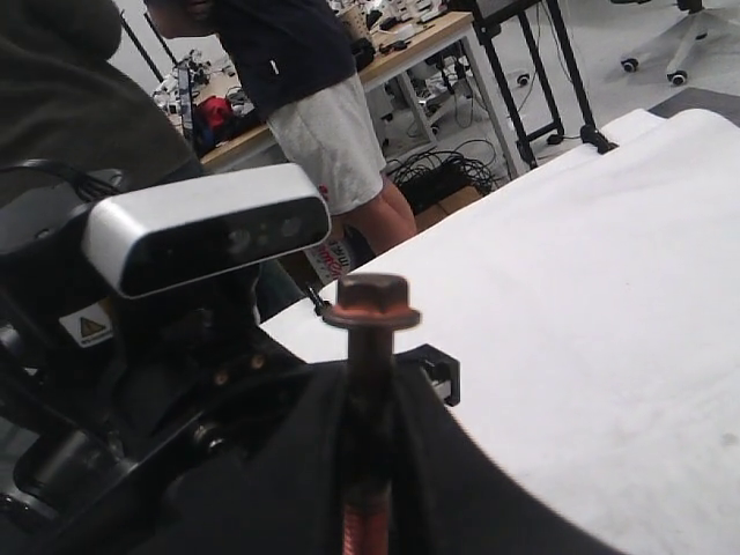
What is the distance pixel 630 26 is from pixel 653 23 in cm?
13.9

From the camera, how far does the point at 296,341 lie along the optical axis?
67.6 cm

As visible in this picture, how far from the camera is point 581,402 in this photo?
1.400 feet

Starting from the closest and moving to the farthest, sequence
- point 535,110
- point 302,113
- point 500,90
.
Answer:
point 302,113 < point 500,90 < point 535,110

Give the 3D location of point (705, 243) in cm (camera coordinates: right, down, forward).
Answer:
(29.5, -0.8, 50.2)

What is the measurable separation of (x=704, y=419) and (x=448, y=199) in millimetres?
1724

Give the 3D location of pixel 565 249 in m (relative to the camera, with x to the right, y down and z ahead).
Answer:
(0.201, -0.004, 0.583)

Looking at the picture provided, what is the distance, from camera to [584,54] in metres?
3.105

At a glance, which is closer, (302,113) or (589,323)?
(589,323)

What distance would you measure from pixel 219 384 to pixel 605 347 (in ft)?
1.210

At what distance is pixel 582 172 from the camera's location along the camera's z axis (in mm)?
681

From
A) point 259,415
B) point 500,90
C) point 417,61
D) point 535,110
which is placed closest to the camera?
point 259,415

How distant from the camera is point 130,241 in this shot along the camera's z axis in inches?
6.17

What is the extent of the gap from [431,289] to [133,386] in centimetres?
46.4

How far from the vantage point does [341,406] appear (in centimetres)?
10.0

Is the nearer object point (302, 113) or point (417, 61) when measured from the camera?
point (302, 113)

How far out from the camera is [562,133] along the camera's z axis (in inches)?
96.44

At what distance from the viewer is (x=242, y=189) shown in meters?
0.180

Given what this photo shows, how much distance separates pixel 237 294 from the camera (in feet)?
0.659

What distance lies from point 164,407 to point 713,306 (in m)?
0.423

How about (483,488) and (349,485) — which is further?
(349,485)

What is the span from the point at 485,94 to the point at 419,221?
493 millimetres

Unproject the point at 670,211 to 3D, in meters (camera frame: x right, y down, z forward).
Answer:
(0.293, -0.041, 0.558)
